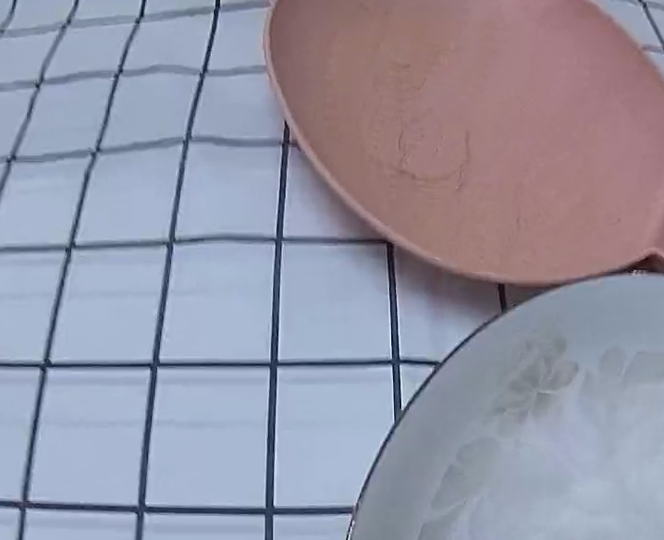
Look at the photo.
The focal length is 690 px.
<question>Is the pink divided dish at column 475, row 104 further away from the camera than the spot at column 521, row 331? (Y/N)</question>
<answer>Y</answer>
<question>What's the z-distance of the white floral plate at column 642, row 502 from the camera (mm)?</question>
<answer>~187mm</answer>
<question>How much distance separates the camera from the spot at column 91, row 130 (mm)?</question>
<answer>~267mm</answer>
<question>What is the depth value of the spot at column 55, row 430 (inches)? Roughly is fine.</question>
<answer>~8in</answer>
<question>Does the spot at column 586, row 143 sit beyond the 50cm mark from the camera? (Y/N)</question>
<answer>N</answer>
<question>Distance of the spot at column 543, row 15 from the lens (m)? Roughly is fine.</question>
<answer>~0.29m</answer>
